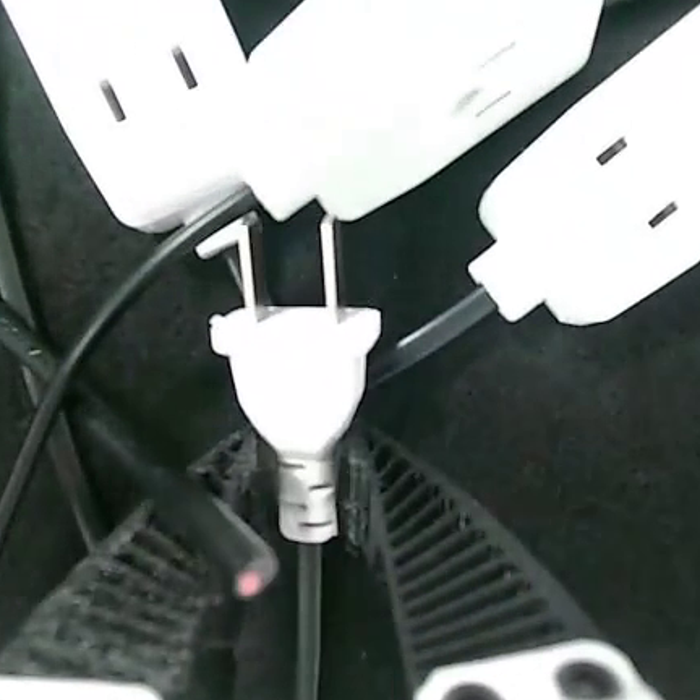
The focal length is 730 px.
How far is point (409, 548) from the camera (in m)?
0.101
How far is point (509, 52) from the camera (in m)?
0.103
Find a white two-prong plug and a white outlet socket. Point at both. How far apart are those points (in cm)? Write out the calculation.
White two-prong plug: at (295, 373), depth ≈ 10.6 cm
White outlet socket: at (415, 72), depth ≈ 10.0 cm
Offset across the image ≈ 4.4 cm
Depth offset = 10.6 - 10.0 = 0.6 cm
Straight-line distance = sqrt(offset across the image^2 + depth offset^2) = sqrt(4.4^2 + 0.6^2) = 4.4 cm
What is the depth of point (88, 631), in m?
0.086
